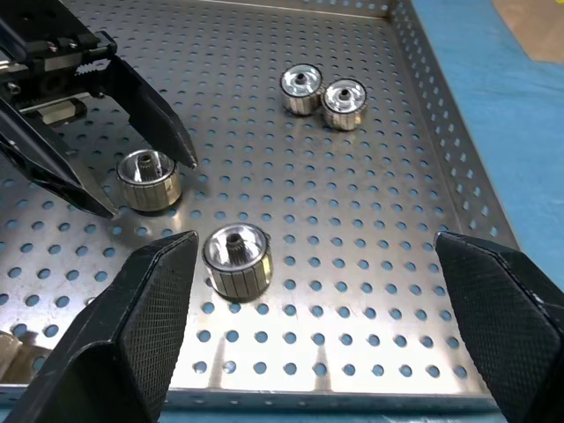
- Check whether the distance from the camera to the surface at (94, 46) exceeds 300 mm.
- No
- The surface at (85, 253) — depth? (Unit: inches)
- About 7.8 in
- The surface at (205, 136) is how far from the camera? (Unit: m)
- About 0.258 m
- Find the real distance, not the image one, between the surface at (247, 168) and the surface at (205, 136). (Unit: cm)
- About 4.4 cm
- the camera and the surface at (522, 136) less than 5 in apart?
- No
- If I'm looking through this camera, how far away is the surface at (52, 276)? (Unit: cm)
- About 18.8 cm
